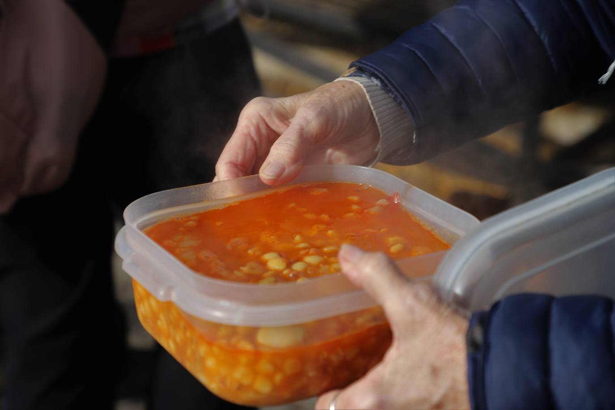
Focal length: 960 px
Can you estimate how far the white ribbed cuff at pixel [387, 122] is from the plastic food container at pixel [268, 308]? Straight line: 24.6cm.
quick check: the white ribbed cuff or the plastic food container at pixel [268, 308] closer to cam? The plastic food container is nearer the lens.
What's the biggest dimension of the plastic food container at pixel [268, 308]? I'd put the plastic food container at pixel [268, 308] at 19.0cm.
